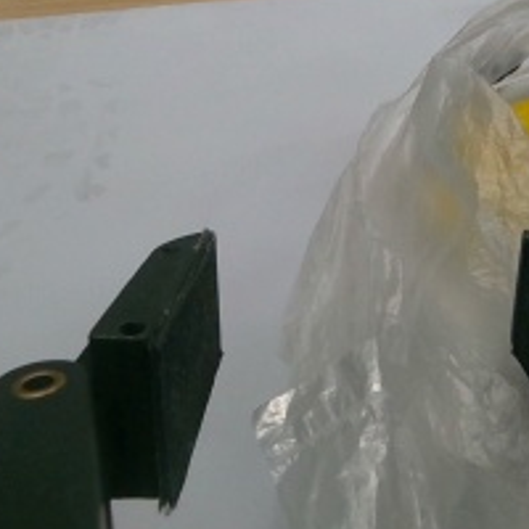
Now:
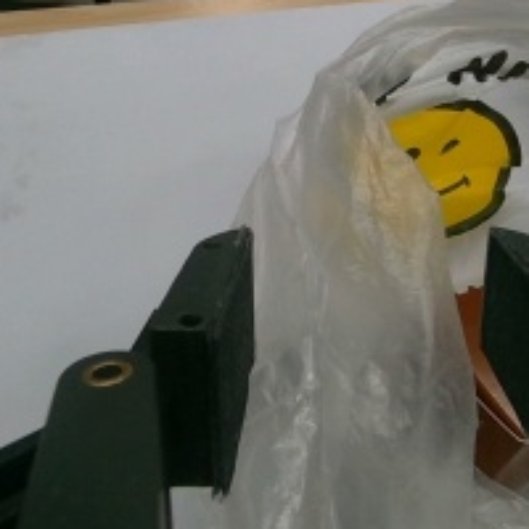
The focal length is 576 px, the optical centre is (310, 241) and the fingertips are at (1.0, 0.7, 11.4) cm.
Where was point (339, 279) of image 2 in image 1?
[460, 283]
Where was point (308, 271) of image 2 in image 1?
[412, 273]
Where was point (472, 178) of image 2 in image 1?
out of view
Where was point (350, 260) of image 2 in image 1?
[475, 264]
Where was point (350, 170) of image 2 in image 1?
[475, 164]
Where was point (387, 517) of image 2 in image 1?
out of view
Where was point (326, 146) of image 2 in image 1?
[445, 137]
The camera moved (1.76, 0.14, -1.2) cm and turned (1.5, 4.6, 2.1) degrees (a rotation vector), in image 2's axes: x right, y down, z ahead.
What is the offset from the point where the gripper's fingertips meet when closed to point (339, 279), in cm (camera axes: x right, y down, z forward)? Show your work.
Match in image 1: (460, 283)
Lens distortion: small
With the camera's turn undone = (460, 283) rotated by (-1.5, -4.6, -2.1) degrees = (413, 293)
Disparity in x = 413 - 339 = 74 px
Pixels from centre = 413 - 310 = 103 px
Depth = (focal length * move right - pixels from centre * move ahead) / disparity = (576 * 1.76 - 103 * (-1.2)) / 74 = (1013.76 - (-123.6)) / 74 = 1137.36 / 74 = 15.4 cm
Right of the camera = (x - centre x) * depth / focal length = (339 - 310) * 15.4 / 576 = 0.8 cm
Down from the camera = (y - centre y) * depth / focal length = (279 - 241) * 15.4 / 576 = 1.0 cm
Offset = (right, down, depth) - fingertips = (0.8, 1.0, 15.4) - (1.0, 0.7, 11.4) = (-0.2, 0.3, 4.0) cm
Between the fingers? no
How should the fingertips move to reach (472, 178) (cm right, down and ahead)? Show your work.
Match in image 1: out of view, so can't triangulate
Estimated depth: about 28.1 cm
Right of the camera = (x - centre x) * depth / focal length = (472 - 310) * 28.1 / 576 = 7.9 cm
Down from the camera = (y - centre y) * depth / focal length = (178 - 241) * 28.1 / 576 = -3.1 cm
Offset = (right, down, depth) - fingertips = (7.9, -3.1, 28.1) - (1.0, 0.7, 11.4) = (6.9, -3.8, 16.7) cm
Between the fingers? no
